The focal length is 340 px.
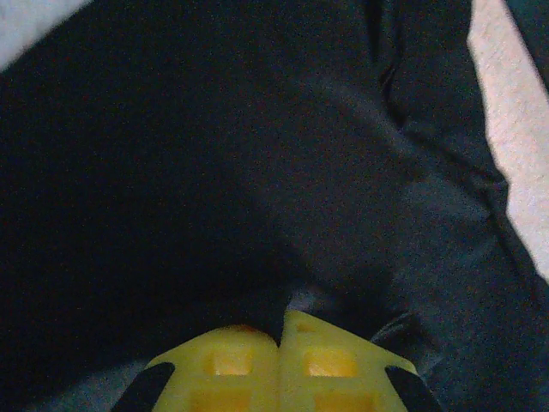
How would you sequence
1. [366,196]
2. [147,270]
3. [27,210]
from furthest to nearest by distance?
[366,196] > [147,270] > [27,210]

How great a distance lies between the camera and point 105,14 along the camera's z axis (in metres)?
0.109

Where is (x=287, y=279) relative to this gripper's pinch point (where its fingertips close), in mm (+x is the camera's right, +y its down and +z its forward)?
(5, 1, 65)

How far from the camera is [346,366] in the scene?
0.232 feet

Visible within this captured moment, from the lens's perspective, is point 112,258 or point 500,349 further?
point 500,349

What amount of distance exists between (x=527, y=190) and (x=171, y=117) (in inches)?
14.36

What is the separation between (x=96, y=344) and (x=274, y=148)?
0.334 ft

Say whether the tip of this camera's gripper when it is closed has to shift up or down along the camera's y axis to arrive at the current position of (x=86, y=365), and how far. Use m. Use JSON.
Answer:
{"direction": "down", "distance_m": 0.019}

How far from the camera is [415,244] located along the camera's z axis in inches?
8.58

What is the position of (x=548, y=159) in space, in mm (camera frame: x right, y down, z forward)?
(304, -51, 367)

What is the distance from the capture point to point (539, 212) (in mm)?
361

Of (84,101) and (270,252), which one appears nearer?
(84,101)

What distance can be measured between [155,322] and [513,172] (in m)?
0.338

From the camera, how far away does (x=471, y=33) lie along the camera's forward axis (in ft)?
0.830

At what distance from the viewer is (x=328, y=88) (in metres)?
0.167

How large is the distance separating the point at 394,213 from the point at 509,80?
0.204 metres

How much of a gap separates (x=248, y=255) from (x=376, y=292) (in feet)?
0.304

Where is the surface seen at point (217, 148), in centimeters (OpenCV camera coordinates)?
(-2.3, -2.3, 13.4)

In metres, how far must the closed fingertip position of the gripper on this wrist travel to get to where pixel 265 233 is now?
0.060

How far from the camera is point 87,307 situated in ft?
0.360

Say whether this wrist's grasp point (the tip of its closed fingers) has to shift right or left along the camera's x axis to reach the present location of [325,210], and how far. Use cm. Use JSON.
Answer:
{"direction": "right", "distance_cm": 2.5}

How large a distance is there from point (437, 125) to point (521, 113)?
0.574 feet

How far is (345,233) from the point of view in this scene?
0.179m

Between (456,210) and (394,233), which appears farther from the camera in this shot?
(456,210)

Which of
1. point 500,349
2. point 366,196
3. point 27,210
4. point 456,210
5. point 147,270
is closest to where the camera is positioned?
point 27,210

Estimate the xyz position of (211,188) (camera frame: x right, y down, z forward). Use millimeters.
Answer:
(-25, -7, 133)

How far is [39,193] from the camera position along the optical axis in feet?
0.329
